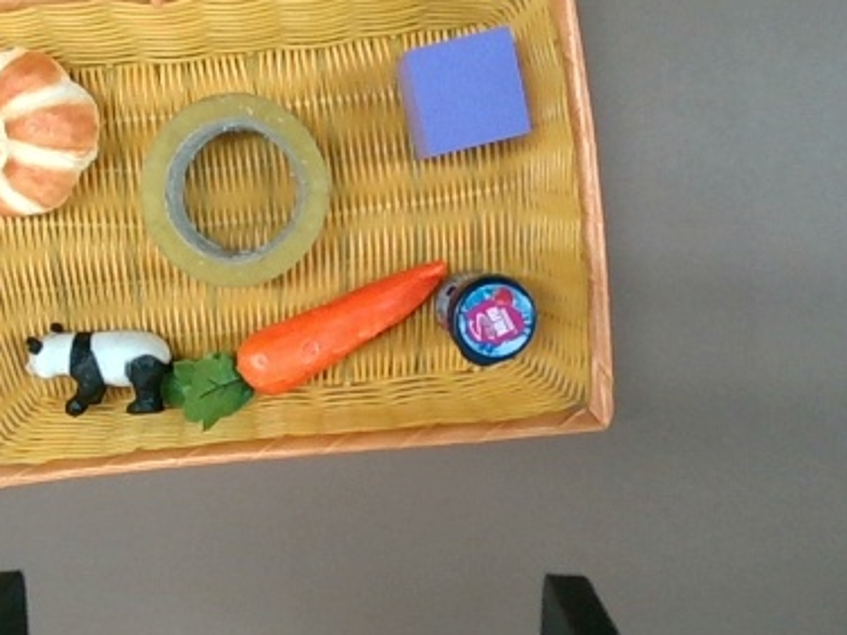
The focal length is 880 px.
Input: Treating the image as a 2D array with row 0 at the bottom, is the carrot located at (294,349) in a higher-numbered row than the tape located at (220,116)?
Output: no
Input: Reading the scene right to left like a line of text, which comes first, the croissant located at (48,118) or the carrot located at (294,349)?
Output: the carrot
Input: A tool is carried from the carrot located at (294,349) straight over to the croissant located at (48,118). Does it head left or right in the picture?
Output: left
